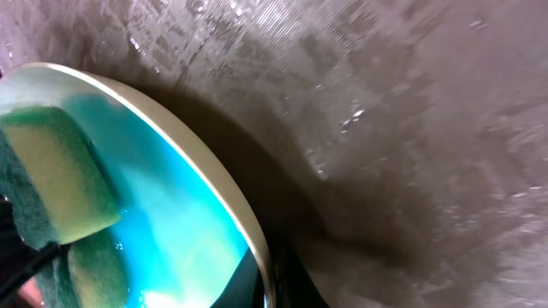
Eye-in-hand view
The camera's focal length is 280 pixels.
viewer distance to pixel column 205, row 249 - 111 mm
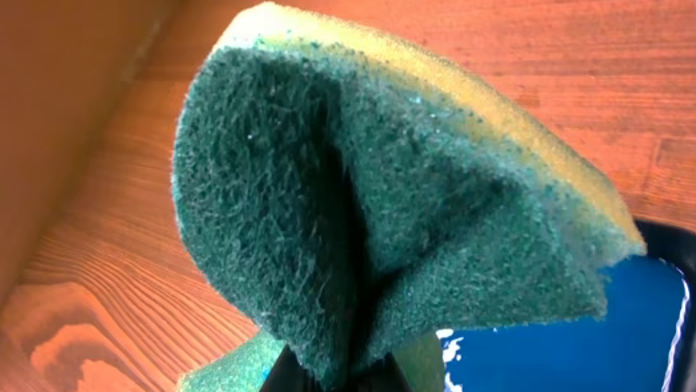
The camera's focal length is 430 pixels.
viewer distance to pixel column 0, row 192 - 527 mm
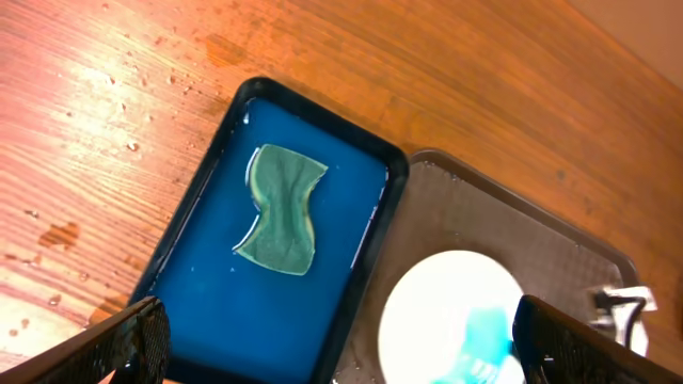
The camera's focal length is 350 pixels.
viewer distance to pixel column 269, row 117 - 353 mm
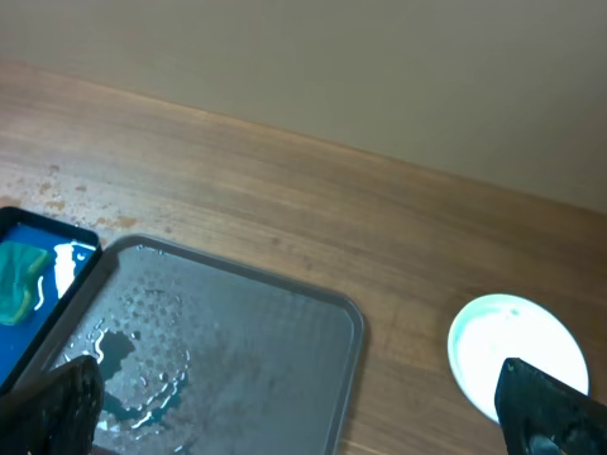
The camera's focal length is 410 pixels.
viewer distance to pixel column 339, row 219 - 702 mm
